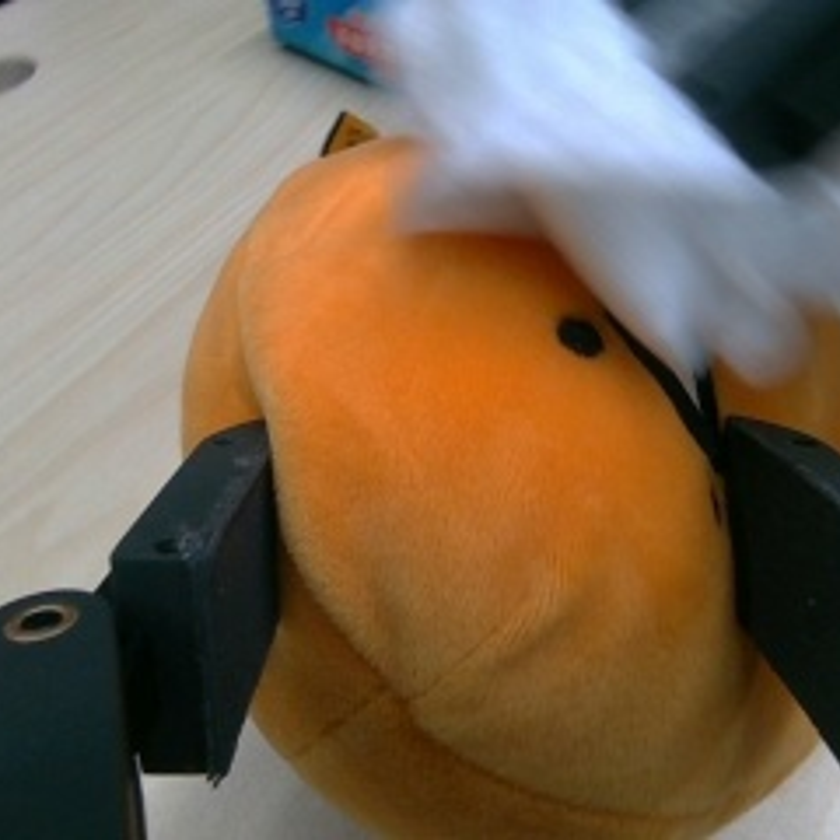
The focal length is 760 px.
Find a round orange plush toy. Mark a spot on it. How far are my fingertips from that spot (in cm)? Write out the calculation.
Where the fingertips would meet: at (502, 471), depth ≈ 11.4 cm
Round orange plush toy: at (523, 691), depth ≈ 7.6 cm
Forward = object depth - fingertip depth = 7.6 - 11.4 = -3.8 cm
Right of the fingertips ≈ -0.1 cm
Down from the fingertips ≈ 2.0 cm
Distance = √(forward² + right² + down²) = √((-3.8)² + (-0.1)² + 2.0²) = 4.3 cm
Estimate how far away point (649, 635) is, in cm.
7.9
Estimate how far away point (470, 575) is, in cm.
7.6
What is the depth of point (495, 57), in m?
0.07
